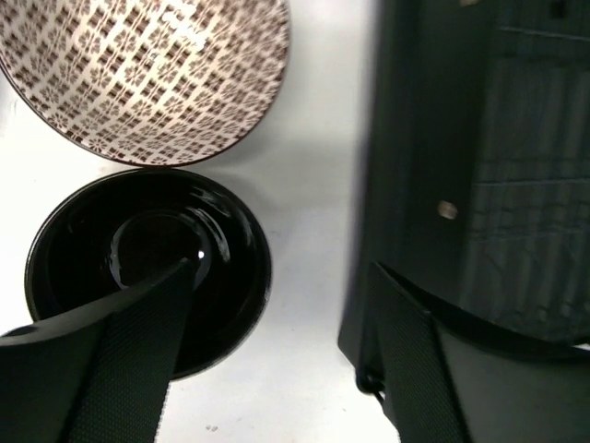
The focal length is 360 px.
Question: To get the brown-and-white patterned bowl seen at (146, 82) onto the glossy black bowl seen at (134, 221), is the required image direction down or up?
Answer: down

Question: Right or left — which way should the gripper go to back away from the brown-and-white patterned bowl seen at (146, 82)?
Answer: right

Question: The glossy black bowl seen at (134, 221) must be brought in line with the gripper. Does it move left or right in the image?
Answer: right

